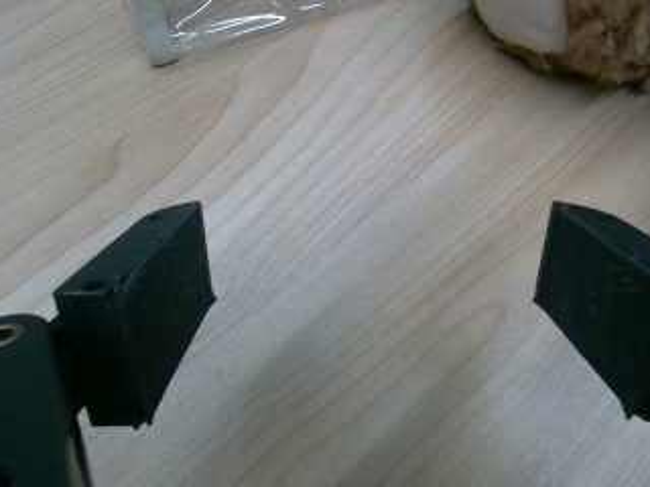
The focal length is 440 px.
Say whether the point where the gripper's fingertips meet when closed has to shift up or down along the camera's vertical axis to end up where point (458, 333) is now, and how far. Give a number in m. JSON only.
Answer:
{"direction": "down", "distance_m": 0.019}

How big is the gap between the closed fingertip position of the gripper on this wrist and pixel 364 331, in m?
0.022

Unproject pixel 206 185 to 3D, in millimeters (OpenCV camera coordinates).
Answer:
(-39, -19, 148)

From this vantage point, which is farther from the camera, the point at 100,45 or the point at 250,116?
the point at 100,45

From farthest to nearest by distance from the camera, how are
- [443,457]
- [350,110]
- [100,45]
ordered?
[100,45], [350,110], [443,457]

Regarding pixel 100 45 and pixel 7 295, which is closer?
pixel 7 295

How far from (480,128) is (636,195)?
5.6cm

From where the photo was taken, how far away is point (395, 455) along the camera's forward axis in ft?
0.356

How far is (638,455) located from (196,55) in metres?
0.197

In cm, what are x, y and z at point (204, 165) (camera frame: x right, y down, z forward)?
(-4.1, -2.7, 15.3)

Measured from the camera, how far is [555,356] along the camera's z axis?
11.7 cm

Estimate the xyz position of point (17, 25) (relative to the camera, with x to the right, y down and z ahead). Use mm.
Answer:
(-129, -92, 191)

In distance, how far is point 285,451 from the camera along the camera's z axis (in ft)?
0.362

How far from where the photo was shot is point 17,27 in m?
0.190

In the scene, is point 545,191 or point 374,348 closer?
point 374,348

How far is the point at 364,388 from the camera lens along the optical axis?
4.57 inches

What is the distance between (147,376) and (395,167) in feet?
0.339

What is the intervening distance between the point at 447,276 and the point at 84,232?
0.374 feet

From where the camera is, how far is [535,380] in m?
0.115

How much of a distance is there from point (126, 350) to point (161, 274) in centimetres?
1.5

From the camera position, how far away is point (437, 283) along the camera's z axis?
129 mm

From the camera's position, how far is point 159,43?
17.9 cm

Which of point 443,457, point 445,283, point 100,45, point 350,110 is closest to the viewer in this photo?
point 443,457

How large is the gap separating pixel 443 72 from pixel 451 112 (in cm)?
2.1

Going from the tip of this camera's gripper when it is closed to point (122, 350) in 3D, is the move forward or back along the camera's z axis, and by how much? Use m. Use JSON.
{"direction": "back", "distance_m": 0.042}

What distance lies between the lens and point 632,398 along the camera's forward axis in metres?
0.070

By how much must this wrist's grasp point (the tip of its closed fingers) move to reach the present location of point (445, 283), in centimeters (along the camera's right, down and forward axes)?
(1.9, 0.5, 1.7)
